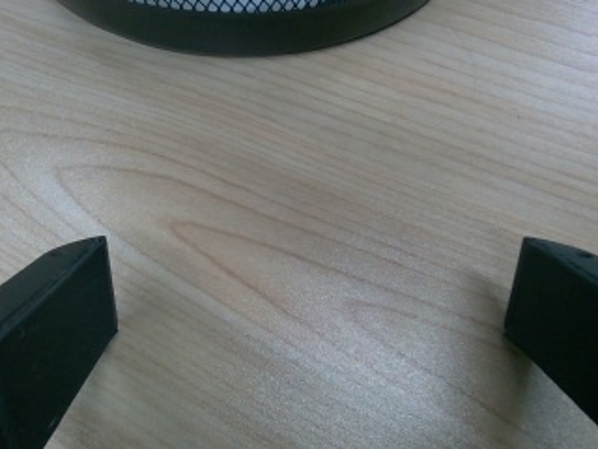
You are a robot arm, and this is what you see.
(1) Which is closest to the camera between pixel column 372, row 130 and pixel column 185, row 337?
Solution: pixel column 185, row 337
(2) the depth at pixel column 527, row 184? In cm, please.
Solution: 11.9
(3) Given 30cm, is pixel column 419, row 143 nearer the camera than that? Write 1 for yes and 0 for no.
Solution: 1
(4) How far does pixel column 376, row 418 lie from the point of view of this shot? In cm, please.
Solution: 9.0
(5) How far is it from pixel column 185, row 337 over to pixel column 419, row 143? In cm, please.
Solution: 8.6
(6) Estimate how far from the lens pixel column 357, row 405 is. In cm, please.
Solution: 9.1
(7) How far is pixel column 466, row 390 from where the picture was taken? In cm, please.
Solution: 9.3
